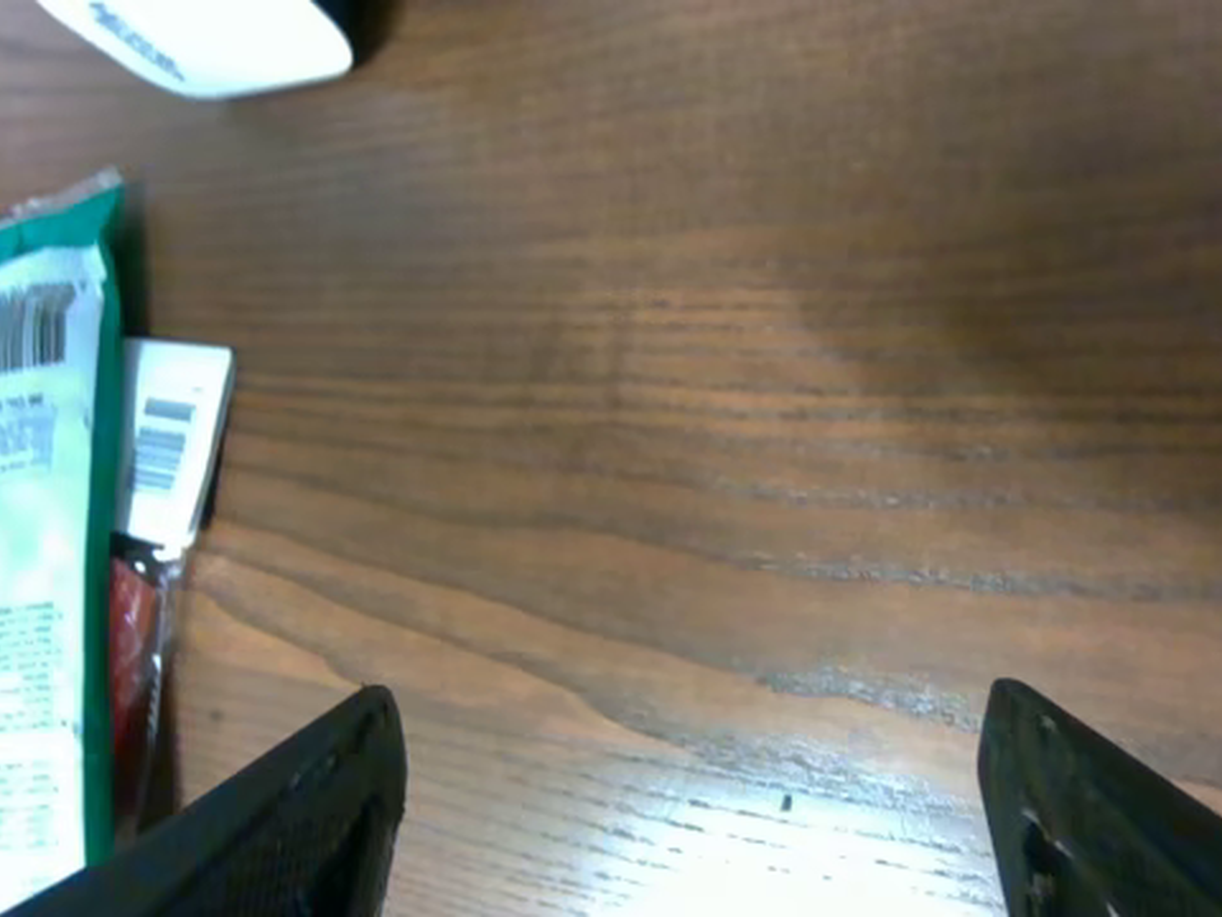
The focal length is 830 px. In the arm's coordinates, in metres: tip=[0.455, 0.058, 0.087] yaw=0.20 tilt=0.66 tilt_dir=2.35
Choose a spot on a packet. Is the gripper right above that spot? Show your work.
Packet: at (3, 813)
Going straight down, the gripper lands at: (848, 658)
Error right in the picture ≈ -0.247 m
Error up in the picture ≈ -0.057 m
Picture right, in the arm's axes = (cos(yaw), sin(yaw)) = (cos(0.20), sin(0.20)) = (0.980, 0.199)
Picture up, in the arm's axes = (-sin(yaw), cos(yaw)) = (-0.199, 0.980)
Move = error right × picture right + error up × picture up = -0.247 × (0.980, 0.199) + (-0.057) × (-0.199, 0.980) = (-0.231, -0.105) m
Target = tip + move = (0.455, 0.058) + (-0.231, -0.105) = (0.224, -0.047) m
Distance to move = √((-0.231)² + (-0.105)²) = 0.254 m
Lined up (within 0.02 m)? 0.254 ≥ 0.02, so no
